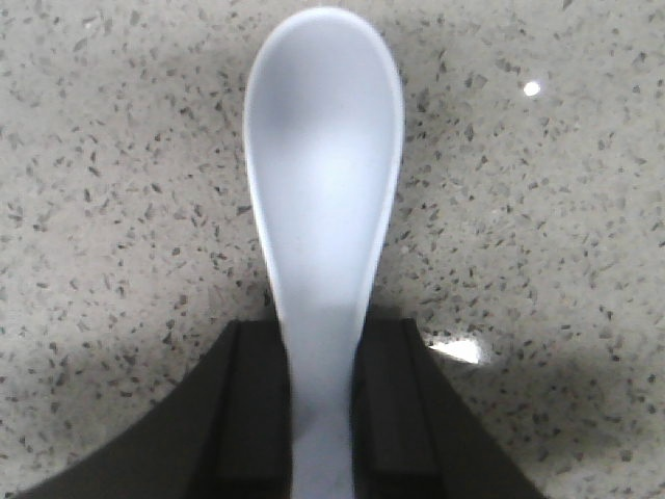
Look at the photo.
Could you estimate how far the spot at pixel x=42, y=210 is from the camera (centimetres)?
Around 13.9 centimetres.

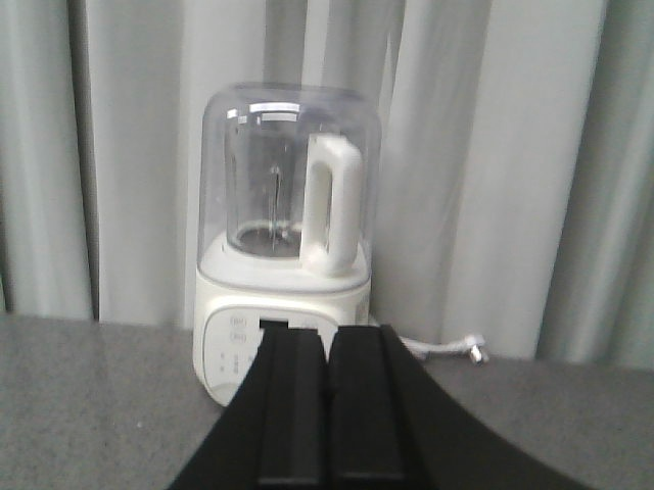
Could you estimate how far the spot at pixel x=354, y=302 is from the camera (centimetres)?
Around 53.9 centimetres.

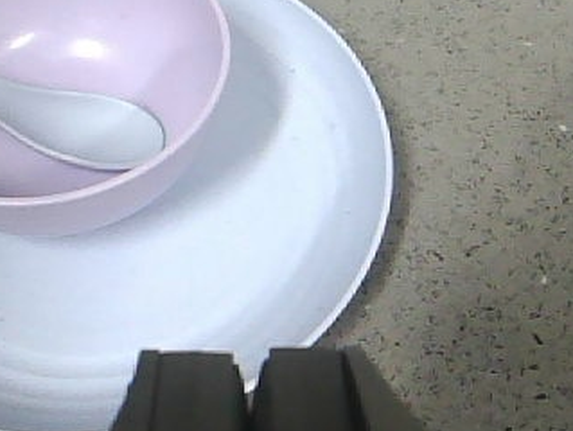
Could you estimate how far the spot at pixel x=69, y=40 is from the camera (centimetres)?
Around 36.7 centimetres.

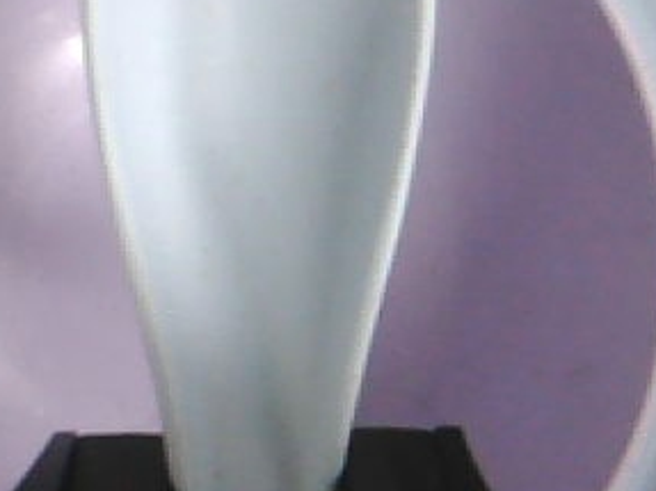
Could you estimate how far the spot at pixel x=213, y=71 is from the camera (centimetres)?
Around 11.5 centimetres.

